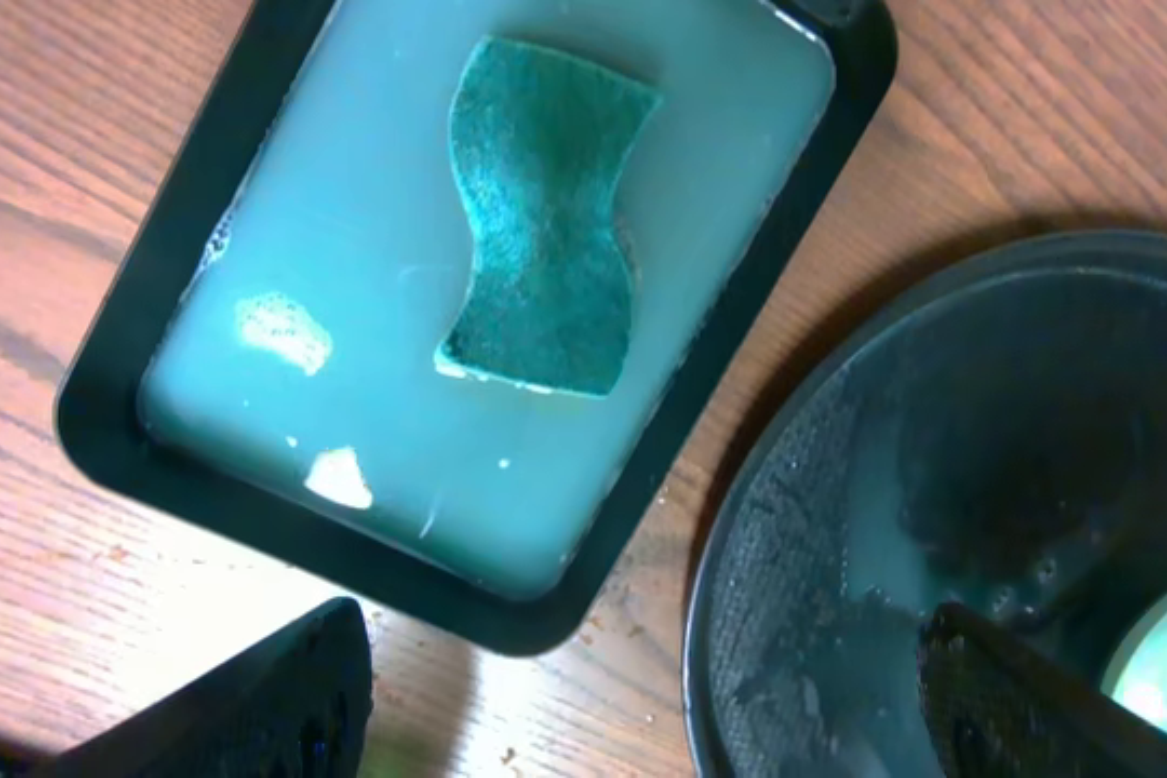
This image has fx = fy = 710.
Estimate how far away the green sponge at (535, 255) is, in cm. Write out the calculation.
Physical size ≈ 11.4 cm
Opposite edges: (520, 383), (560, 53)
Size in pixels = √((560 - 520)² + (383 - 53)²) = 332 px
Distance from the camera = focal length × physical size / size in pixels = 710 × 11.4 / 332 = 24.4 cm
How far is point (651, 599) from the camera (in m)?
0.309
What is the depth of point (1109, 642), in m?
0.351
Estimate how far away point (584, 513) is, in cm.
28.8
